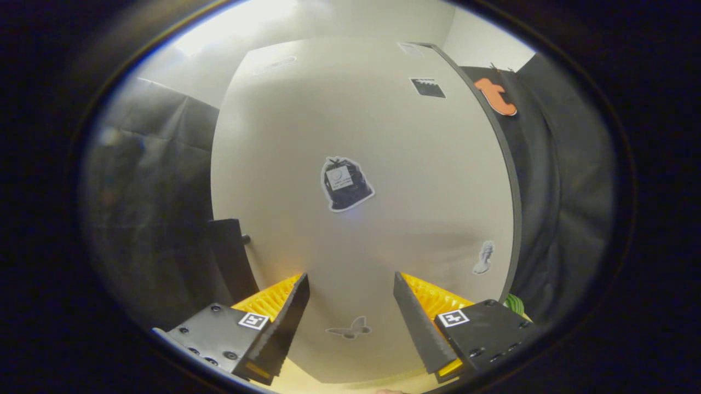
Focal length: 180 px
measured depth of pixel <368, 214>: 153 millimeters
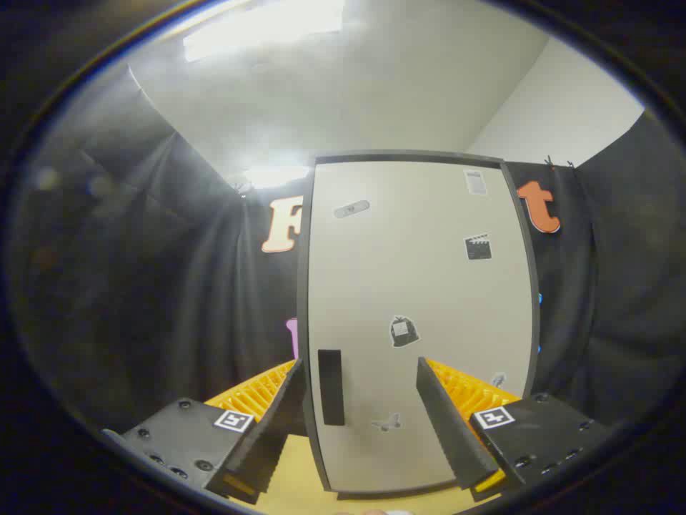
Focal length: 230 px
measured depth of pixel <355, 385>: 248 millimeters
